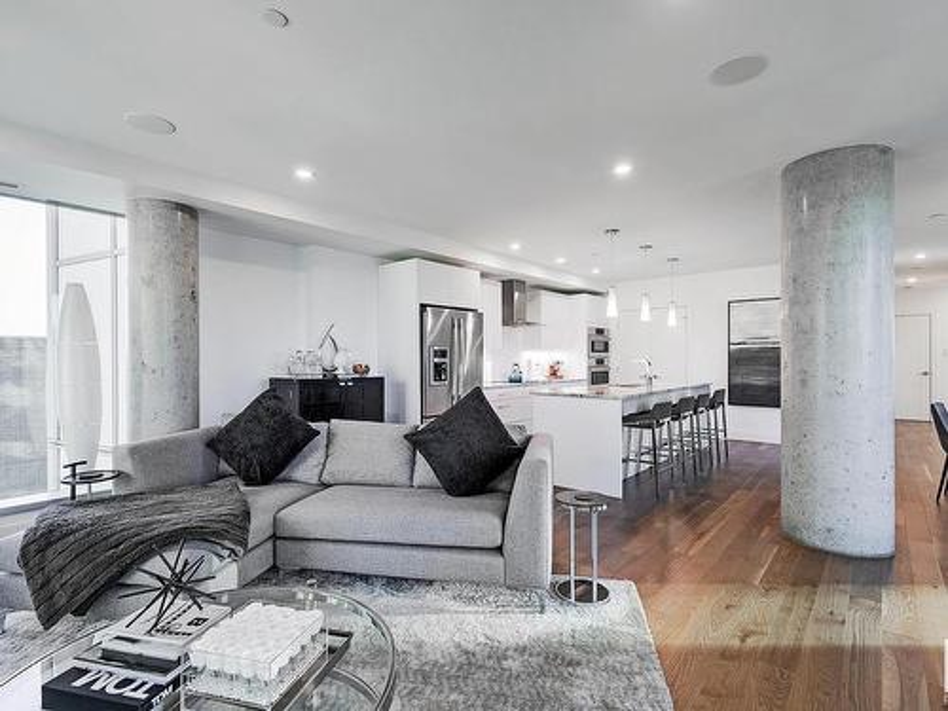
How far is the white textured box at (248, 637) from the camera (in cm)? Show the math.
Opposite edges: (191, 664), (323, 615)
Real span ≈ 37.5 cm
Span in the image = √((323 − 191)² + (664 − 615)²) = 141 px
Focal length ≈ 500 px
Depth = focal length × real span ÷ span in the image = 500 × 37.5 ÷ 141 = 133.0 cm
